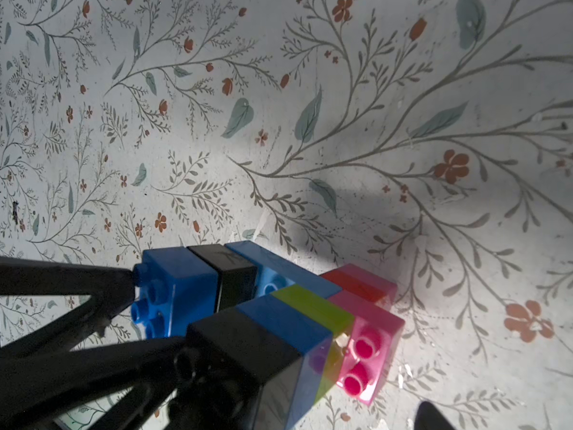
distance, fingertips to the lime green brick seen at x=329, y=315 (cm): 4
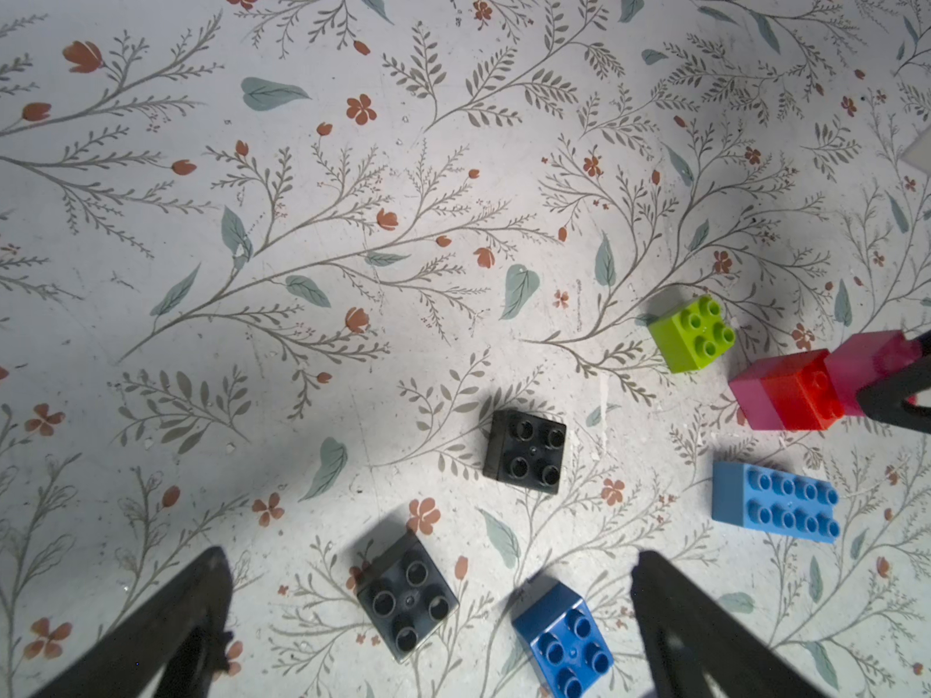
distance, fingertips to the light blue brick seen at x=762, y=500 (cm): 21
